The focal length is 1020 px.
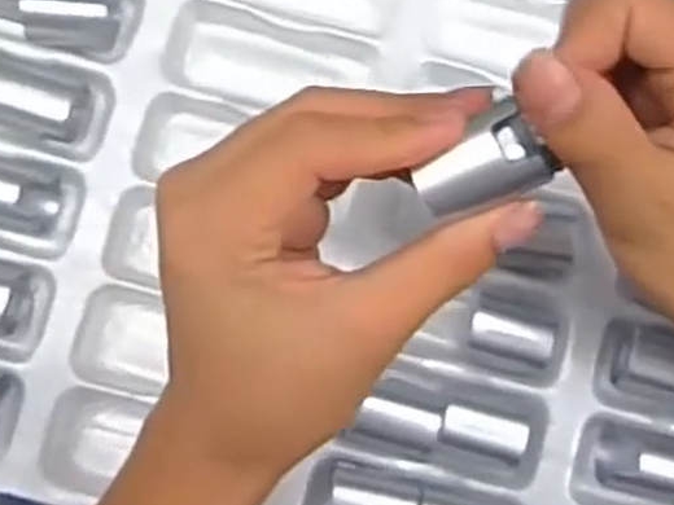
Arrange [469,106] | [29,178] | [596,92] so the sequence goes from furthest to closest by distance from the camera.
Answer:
[29,178] → [469,106] → [596,92]

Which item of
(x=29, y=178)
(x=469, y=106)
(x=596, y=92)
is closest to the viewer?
(x=596, y=92)

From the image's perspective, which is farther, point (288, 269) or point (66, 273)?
point (66, 273)

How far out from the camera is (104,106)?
453 mm

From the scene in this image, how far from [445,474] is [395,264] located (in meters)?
0.17

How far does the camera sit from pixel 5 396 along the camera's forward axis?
444mm

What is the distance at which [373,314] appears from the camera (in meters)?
0.30

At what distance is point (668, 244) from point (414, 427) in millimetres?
171

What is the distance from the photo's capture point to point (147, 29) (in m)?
0.45

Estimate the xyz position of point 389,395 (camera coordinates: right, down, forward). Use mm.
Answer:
(22, 59, 431)

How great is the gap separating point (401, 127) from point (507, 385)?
191 millimetres

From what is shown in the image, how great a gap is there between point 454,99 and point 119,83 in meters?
0.20

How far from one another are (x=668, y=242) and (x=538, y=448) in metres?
0.18

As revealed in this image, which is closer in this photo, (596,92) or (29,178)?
(596,92)

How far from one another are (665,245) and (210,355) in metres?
0.13

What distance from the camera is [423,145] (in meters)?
0.28

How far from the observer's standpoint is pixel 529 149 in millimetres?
280

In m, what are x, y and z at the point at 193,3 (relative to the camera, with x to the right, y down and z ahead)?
(-0.065, -0.113, 0.457)

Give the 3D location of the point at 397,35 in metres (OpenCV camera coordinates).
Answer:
(0.027, -0.098, 0.455)

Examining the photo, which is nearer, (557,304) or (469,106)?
(469,106)

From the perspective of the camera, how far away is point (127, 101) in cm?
44.5

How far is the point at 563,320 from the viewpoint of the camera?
44.3 cm

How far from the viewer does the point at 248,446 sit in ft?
1.03
